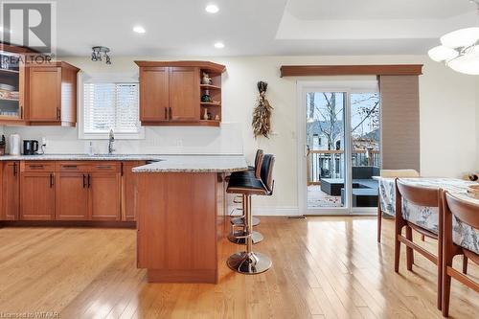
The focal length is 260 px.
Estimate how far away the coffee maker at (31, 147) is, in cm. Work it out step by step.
Edge pixels: (23, 147), (38, 147)
Actual span ≈ 24.2 cm
Span in the image = 38 − 23 = 15 px
Depth = focal length × actual span / span in the image = 260 × 24.2 / 15 = 419.5 cm
